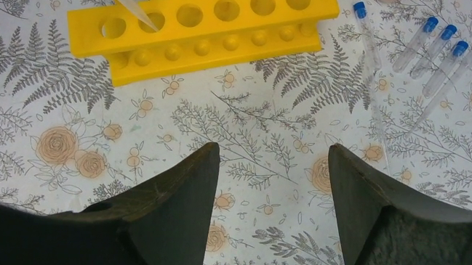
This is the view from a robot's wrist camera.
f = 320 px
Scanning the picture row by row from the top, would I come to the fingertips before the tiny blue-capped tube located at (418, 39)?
no
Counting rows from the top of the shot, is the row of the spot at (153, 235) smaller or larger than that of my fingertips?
larger
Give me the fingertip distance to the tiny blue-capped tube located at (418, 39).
311 mm
